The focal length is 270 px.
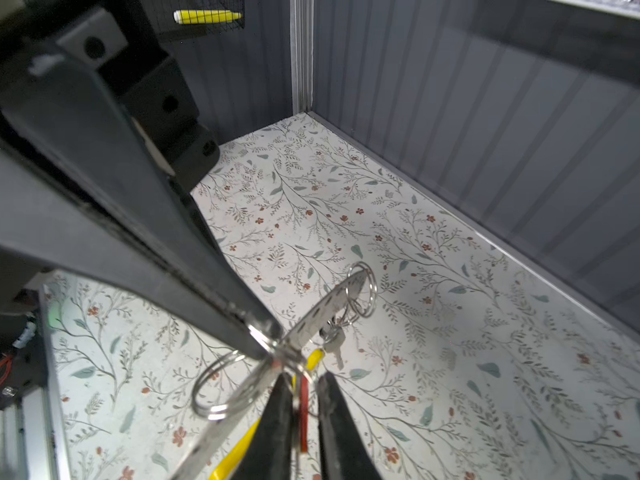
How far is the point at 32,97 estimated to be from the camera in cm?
5.7

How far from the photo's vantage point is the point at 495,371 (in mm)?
401

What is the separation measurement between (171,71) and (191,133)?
2.4 cm

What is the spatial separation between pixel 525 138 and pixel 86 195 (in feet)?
1.898

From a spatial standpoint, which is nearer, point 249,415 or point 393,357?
point 249,415

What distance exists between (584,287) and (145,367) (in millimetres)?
730

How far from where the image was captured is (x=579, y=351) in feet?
1.393

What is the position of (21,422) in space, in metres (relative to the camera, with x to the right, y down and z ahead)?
(-0.391, 0.224, 0.335)

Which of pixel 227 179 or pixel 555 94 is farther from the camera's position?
pixel 227 179

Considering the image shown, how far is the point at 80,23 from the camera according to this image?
2.88 inches

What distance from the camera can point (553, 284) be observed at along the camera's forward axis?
0.492 m

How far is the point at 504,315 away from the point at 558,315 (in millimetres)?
87

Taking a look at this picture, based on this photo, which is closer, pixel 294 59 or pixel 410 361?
pixel 410 361

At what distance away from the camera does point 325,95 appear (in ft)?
2.595

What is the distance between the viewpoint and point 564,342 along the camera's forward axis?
43.1 cm

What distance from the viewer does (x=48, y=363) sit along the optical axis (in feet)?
1.234

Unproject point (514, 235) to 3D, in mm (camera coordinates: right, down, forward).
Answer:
(381, -8, 551)

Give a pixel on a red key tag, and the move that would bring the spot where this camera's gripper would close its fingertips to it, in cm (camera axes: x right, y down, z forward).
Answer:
(303, 415), offset (0.1, 0.3, -0.9)
